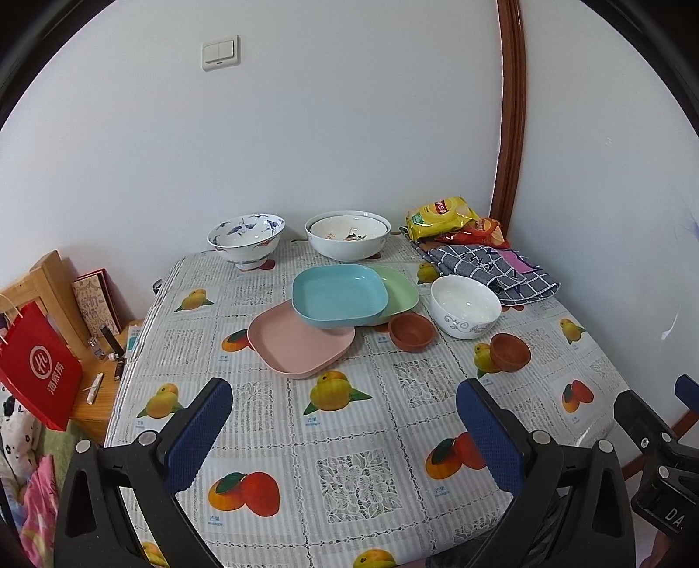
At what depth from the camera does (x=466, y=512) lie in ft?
0.66

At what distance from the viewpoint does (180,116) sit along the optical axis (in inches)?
17.24

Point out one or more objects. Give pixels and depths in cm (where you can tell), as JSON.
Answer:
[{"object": "pink plate", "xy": [297, 345], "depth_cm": 39.6}, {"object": "large white bowl", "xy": [347, 236]}, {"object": "wooden stand", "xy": [94, 389]}, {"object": "checked cloth", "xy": [494, 271]}, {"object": "tablecloth", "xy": [350, 437], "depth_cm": 28.4}, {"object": "red bag", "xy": [39, 363]}]

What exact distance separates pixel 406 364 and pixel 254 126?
1.996ft

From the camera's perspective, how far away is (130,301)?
0.67 metres

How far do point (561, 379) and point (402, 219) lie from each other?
586 mm

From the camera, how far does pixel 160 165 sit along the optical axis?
0.49 meters

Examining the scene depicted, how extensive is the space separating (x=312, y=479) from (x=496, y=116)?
0.97m

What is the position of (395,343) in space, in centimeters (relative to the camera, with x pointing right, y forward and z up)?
(7.2, 37.8, -5.6)

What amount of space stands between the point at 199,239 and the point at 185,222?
6.3 cm

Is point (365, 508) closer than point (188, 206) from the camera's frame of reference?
Yes

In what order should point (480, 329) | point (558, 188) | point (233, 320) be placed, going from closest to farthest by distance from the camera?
point (480, 329)
point (233, 320)
point (558, 188)

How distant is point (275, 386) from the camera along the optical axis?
0.34 m

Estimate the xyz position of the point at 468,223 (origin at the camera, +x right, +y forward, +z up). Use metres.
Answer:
(0.328, 0.641, 0.214)

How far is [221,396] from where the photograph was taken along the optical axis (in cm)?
9.8

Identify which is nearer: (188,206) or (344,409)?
(344,409)

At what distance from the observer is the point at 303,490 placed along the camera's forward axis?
0.23 m

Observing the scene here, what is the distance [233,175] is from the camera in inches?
22.43
